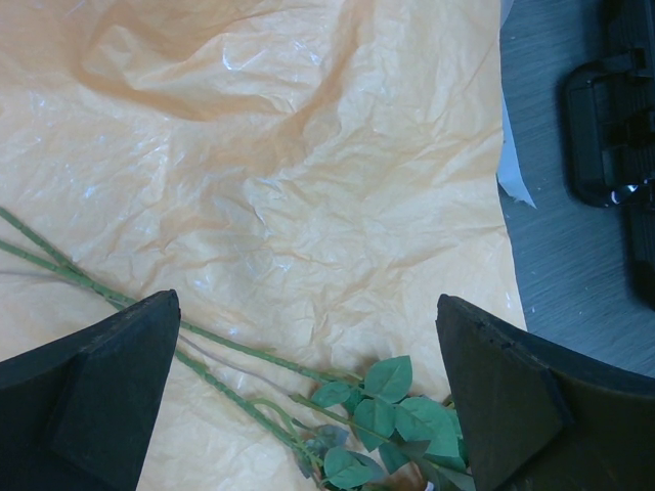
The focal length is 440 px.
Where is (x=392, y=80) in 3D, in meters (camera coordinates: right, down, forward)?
(0.048, -0.122, 0.326)

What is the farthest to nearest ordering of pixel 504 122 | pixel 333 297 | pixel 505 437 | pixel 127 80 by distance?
pixel 504 122
pixel 333 297
pixel 127 80
pixel 505 437

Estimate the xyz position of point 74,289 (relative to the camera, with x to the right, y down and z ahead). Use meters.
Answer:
(-0.182, 0.032, 0.310)

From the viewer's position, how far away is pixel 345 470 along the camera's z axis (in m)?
0.301

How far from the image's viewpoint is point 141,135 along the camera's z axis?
33.1 centimetres

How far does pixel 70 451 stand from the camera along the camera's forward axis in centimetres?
8.1

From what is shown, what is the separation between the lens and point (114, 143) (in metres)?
0.326

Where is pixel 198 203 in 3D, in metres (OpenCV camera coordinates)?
(-0.098, -0.032, 0.331)

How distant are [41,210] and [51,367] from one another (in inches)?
11.20

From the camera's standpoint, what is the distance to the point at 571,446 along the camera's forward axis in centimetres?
7.4

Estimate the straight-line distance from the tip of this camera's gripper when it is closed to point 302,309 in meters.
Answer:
0.199

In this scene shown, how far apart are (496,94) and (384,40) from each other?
0.352 feet

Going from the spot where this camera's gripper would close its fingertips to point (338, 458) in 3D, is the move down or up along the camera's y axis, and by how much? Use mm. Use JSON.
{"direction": "down", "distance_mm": 128}

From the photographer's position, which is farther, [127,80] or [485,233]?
[485,233]

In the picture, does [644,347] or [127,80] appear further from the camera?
[644,347]

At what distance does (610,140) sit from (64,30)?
0.460 m

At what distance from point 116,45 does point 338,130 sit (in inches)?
6.19

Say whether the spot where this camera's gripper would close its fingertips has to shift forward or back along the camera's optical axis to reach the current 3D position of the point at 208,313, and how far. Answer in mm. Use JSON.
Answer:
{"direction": "forward", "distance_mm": 179}

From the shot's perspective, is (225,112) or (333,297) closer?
(225,112)

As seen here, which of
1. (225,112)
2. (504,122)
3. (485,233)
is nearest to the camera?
(225,112)

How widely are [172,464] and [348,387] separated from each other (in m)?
0.136

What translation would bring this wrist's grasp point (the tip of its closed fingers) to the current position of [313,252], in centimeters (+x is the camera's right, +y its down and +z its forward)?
(-0.3, -1.3, 20.0)

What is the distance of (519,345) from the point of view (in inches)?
3.82

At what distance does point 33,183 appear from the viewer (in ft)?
1.021

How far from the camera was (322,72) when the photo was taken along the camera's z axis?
0.326m

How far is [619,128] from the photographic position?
41.8 centimetres

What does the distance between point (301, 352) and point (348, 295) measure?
58mm
